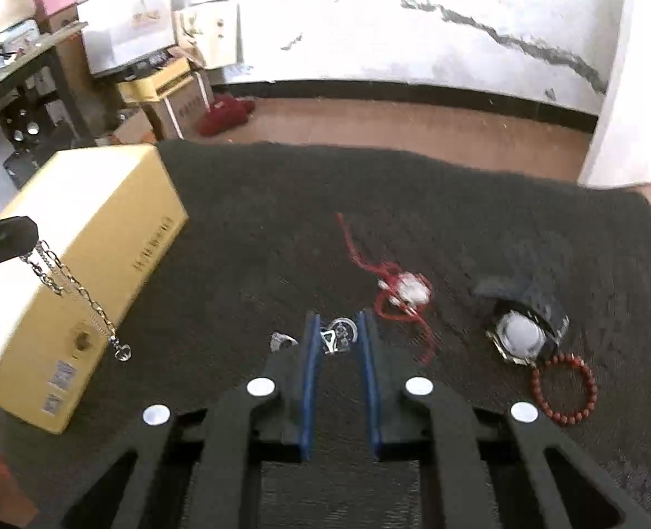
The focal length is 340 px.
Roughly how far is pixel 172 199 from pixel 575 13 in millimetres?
1581

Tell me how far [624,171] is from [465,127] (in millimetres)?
710

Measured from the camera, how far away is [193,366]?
0.903 ft

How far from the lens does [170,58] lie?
1.19 metres

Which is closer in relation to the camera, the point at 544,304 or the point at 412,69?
the point at 544,304

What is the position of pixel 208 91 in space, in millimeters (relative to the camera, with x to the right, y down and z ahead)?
(-587, -839, 1439)

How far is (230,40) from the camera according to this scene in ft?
4.32

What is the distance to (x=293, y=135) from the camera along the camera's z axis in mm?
1359

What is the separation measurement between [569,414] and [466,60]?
4.791 feet

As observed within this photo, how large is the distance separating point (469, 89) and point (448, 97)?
0.353 feet

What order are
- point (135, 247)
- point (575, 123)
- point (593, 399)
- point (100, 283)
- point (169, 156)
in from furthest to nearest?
point (575, 123) → point (169, 156) → point (135, 247) → point (100, 283) → point (593, 399)

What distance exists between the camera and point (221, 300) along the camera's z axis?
0.32 meters

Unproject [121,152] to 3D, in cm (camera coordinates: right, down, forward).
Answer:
(-23.9, -12.5, 32.7)

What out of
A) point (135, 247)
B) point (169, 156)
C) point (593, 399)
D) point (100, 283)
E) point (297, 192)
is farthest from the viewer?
point (169, 156)

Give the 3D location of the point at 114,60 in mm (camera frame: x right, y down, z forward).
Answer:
(-877, -808, 996)

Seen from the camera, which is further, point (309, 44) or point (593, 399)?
point (309, 44)

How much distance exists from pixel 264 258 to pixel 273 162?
0.17 meters

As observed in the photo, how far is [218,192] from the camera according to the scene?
425 millimetres

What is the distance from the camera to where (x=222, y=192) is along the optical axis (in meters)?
0.42

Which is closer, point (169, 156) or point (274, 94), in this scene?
point (169, 156)

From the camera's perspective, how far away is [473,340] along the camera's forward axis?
25.9 centimetres

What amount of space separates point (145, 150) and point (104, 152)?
89 millimetres

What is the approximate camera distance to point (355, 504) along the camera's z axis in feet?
0.63
